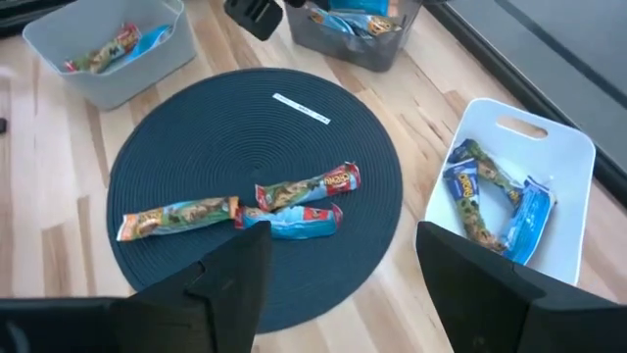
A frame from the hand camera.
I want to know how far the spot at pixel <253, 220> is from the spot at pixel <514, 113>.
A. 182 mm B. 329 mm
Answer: B
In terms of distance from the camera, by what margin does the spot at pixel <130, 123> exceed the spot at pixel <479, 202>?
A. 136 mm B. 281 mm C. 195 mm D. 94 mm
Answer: D
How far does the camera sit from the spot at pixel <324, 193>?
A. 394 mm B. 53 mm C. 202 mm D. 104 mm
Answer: A
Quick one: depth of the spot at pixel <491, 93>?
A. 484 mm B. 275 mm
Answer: A
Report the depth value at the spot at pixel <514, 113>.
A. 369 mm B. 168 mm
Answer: A
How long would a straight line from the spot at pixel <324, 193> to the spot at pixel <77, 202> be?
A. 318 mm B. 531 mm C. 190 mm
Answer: A
